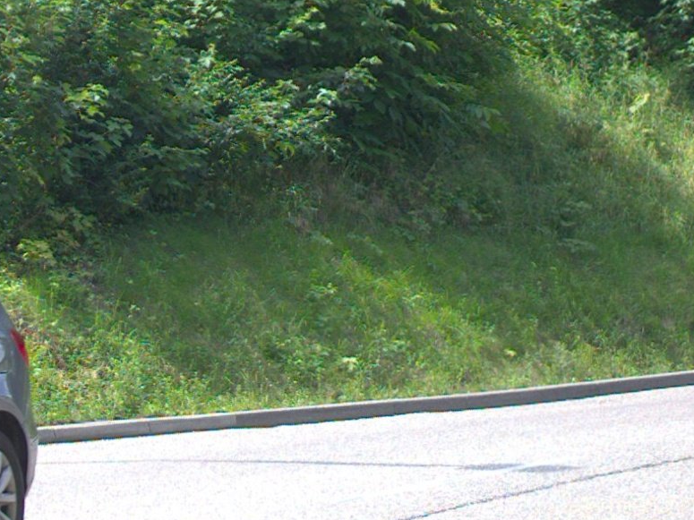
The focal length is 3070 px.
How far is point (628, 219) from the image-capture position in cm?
3102

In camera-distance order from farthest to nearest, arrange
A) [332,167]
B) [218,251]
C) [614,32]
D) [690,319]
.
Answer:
[614,32]
[690,319]
[332,167]
[218,251]

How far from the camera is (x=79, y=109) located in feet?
77.6

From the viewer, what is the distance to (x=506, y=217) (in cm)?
2945

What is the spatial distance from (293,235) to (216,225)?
937 mm

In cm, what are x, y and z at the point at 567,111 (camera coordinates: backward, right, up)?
(-3245, 230, 156)

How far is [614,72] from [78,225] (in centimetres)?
1189

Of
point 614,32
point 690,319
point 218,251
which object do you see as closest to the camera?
point 218,251

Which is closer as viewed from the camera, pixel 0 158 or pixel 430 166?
pixel 0 158

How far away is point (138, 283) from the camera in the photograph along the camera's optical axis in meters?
23.7

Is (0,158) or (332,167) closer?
(0,158)

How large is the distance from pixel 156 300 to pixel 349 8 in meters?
5.26

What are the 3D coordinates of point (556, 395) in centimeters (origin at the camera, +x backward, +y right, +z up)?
(-2473, 167, -108)

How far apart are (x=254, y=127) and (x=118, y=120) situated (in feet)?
9.70

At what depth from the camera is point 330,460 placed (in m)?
18.1

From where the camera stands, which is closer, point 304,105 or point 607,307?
point 304,105

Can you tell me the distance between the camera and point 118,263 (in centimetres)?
2399

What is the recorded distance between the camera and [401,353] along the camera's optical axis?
83.4 feet

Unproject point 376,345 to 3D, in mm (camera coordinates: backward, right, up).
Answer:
(-25282, 242, -695)

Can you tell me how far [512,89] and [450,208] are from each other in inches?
110

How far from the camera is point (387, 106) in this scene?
2837cm

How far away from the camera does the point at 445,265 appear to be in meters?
27.6

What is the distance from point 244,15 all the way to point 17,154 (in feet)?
15.0
